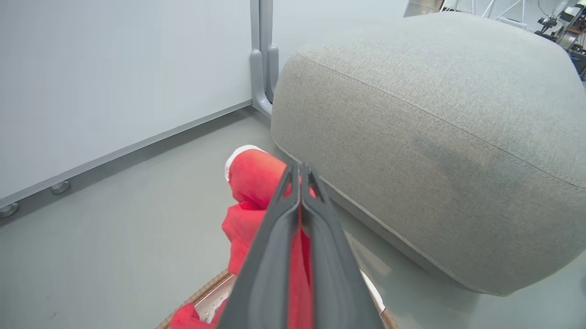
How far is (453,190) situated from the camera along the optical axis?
0.974ft

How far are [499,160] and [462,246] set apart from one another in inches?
5.51

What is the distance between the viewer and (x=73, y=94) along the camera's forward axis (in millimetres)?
409

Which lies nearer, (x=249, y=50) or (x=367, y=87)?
(x=367, y=87)

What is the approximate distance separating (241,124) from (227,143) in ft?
0.356

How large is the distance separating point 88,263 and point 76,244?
59 millimetres

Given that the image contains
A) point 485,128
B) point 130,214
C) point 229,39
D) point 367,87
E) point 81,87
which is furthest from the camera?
point 229,39

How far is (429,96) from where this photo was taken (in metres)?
0.317

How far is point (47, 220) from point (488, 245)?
2.712 feet

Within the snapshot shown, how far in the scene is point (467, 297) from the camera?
434 mm

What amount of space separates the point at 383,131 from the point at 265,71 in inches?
20.31

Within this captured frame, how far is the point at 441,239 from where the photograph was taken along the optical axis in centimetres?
33.7

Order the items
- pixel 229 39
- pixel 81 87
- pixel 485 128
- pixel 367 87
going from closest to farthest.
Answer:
pixel 485 128
pixel 367 87
pixel 81 87
pixel 229 39

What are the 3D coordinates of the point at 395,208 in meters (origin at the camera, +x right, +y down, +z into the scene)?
(0.173, 0.086, 0.372)

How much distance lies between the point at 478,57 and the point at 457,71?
4.00 inches

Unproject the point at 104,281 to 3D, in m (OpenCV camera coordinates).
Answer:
(-0.350, 0.232, 0.392)

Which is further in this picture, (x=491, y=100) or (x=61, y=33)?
(x=61, y=33)

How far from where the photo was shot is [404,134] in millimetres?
319

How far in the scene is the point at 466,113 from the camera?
0.294 m

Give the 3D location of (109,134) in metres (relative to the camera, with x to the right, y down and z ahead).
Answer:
(-0.422, -0.054, 0.496)

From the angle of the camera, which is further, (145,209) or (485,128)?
(145,209)

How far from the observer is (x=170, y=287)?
40.0 cm

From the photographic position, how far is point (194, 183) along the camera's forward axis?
0.571 m
